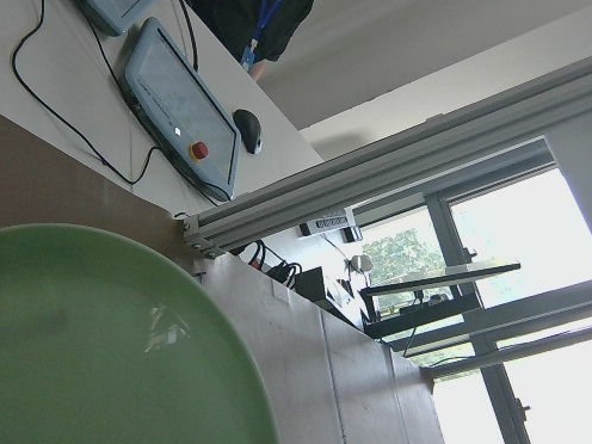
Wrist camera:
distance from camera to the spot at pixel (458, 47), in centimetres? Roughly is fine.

239 centimetres.

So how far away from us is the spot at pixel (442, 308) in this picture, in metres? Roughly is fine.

1.42 metres.

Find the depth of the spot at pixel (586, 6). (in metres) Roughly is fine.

2.20 metres.

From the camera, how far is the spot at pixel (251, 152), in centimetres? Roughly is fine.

125 centimetres.

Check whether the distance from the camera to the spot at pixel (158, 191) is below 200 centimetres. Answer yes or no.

Yes.

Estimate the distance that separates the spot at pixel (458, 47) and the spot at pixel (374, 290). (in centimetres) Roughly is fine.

153 centimetres.

